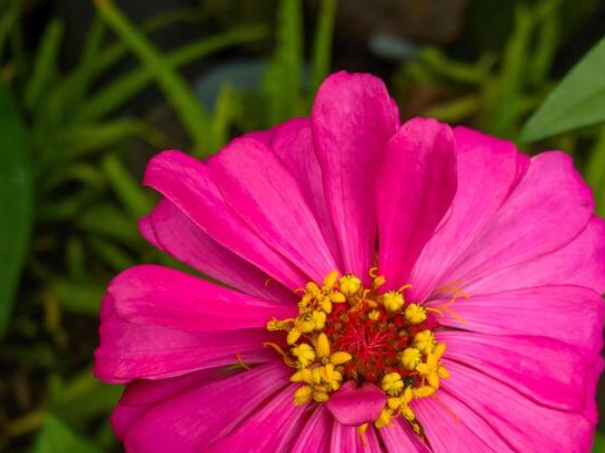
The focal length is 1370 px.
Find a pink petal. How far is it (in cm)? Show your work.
Pixel: (353, 159)
Edges: (351, 75), (353, 272)
Size in the image = √((353 - 351)² + (272 - 75)²) = 197 px
Actual size ≈ 2.7 cm
Distance = focal length · actual size / size in the image = 1370 · 2.7 / 197 = 18.8 cm
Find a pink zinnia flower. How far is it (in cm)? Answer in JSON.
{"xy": [362, 356], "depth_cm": 19.8}
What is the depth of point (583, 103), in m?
0.205
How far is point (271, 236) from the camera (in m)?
0.189
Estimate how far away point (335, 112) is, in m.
0.184
